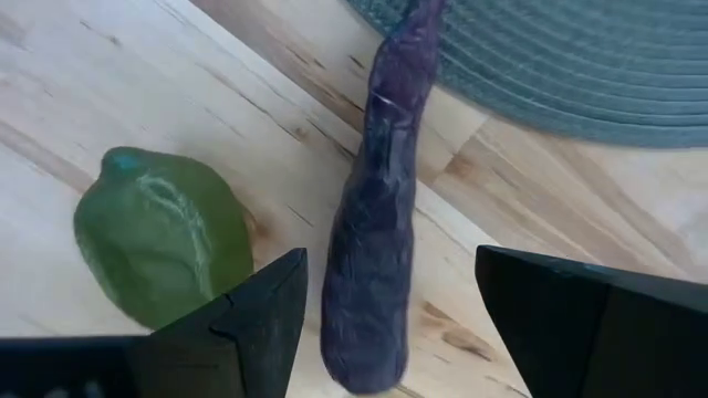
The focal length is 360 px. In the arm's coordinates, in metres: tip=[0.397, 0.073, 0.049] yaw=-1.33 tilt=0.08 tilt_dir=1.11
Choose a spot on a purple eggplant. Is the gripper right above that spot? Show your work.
Purple eggplant: pixel (376, 243)
Going straight down, the gripper lands at: (394, 233)
Gap right in the image ≈ -0.006 m
Gap up in the image ≈ -0.004 m
Image right, in the arm's axes = (cos(yaw), sin(yaw)) = (cos(-1.33), sin(-1.33)) = (0.238, -0.971)
Image up, in the arm's axes = (-sin(yaw), cos(yaw)) = (0.971, 0.238)
Move = gap right × image right + gap up × image up = -0.006 × (0.238, -0.971) + (-0.004) × (0.971, 0.238) = (-0.005, 0.005) m
New position = tip + move = (0.397, 0.073) + (-0.005, 0.005) = (0.392, 0.078) m
Length of the move = √((-0.005)² + 0.005²) = 0.007 m
Lined up (within 0.02 m)? 0.007 < 0.02, so yes
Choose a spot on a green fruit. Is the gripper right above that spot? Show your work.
Green fruit: pixel (166, 239)
Going straight down, the gripper lands at: (394, 233)
Gap right in the image ≈ -0.077 m
Gap up in the image ≈ 0.001 m
Image right, in the arm's axes = (cos(yaw), sin(yaw)) = (cos(-1.33), sin(-1.33)) = (0.238, -0.971)
Image up, in the arm's axes = (-sin(yaw), cos(yaw)) = (0.971, 0.238)
Move = gap right × image right + gap up × image up = -0.077 × (0.238, -0.971) + 0.001 × (0.971, 0.238) = (-0.017, 0.075) m
New position = tip + move = (0.397, 0.073) + (-0.017, 0.075) = (0.380, 0.148) m
Length of the move = √((-0.017)² + 0.075²) = 0.077 m
Lined up (within 0.02 m)? 0.077 ≥ 0.02, so no
